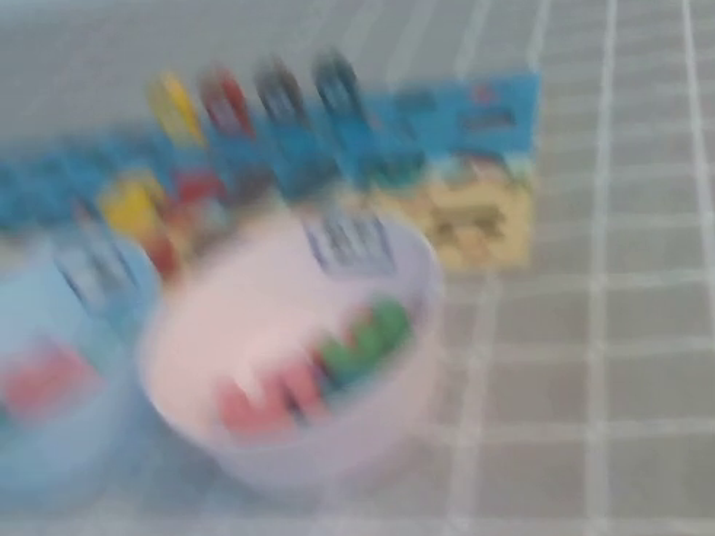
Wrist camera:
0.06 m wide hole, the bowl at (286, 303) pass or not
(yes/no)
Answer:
no
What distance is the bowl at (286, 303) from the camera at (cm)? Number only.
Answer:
39.7
